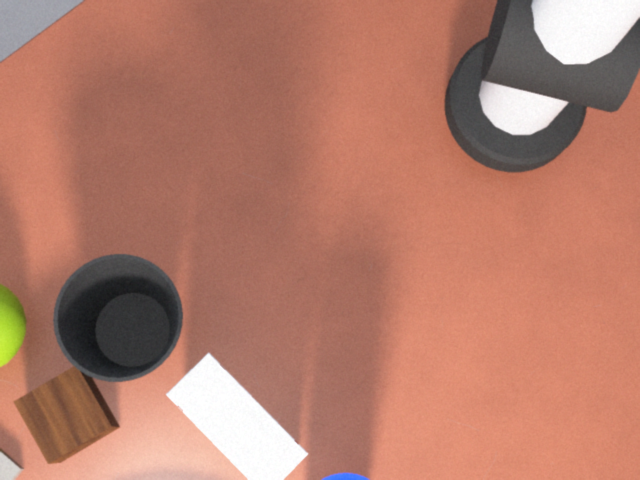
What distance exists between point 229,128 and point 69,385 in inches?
9.71

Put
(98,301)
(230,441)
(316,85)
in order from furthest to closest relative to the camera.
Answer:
(316,85)
(98,301)
(230,441)

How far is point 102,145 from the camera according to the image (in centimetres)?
91.7

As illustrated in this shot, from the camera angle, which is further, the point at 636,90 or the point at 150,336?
the point at 636,90

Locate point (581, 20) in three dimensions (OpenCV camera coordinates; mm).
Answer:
(158, -133, 681)

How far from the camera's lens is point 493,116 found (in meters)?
0.89

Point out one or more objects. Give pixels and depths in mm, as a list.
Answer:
- block (66,415): 826 mm

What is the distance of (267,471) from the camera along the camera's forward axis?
0.70 m

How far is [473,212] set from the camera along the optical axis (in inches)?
36.31

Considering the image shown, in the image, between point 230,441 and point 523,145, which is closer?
point 230,441

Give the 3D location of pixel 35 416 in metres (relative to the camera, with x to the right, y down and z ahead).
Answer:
(-0.209, 0.129, 0.825)

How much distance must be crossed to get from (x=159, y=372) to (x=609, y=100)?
1.311 feet

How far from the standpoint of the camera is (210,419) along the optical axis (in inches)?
27.73

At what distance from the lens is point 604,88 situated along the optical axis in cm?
74.6

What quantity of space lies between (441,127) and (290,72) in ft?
0.44

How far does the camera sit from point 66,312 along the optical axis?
0.82 meters

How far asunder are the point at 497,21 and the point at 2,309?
1.360 ft

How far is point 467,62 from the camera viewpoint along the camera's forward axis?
2.979ft
